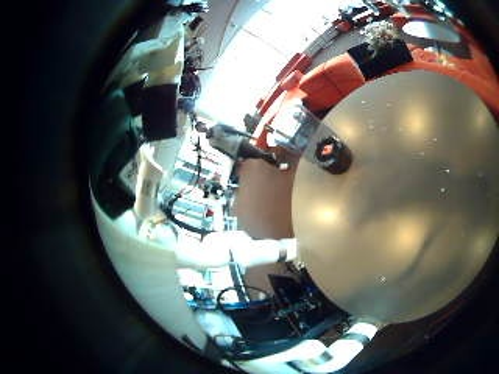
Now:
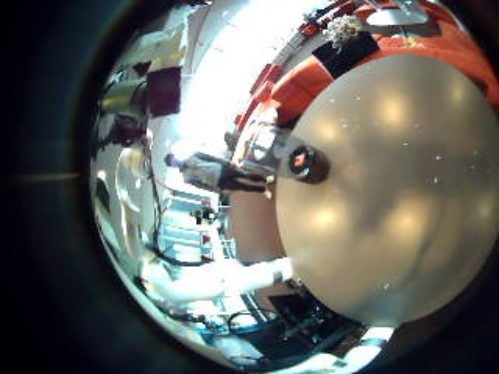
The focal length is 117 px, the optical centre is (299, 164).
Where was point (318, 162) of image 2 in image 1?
[344, 155]
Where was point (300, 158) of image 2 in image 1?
[328, 147]
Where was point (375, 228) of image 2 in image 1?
[383, 225]
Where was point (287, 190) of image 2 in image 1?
[309, 175]
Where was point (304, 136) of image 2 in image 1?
[333, 128]
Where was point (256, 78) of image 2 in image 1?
[284, 66]
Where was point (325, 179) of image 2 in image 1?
[345, 172]
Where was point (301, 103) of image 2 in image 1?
[328, 98]
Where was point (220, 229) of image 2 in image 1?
[225, 206]
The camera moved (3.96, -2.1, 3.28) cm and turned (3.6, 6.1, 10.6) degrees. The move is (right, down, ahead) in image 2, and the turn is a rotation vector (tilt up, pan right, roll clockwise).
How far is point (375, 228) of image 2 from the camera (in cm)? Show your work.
Match in image 1: (383, 225)
Lens distortion: too large to triangulate
Estimated depth ≈ 22.7 cm
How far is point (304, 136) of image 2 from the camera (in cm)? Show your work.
Match in image 1: (333, 128)
Lens distortion: small
Corrected for the turn = (333, 128) rotated by (-3.6, -6.1, -10.6) degrees = (313, 132)
Disparity in x = 313 - 304 = 9 px, too small to triangulate
Estimated depth ≈ 50.1 cm
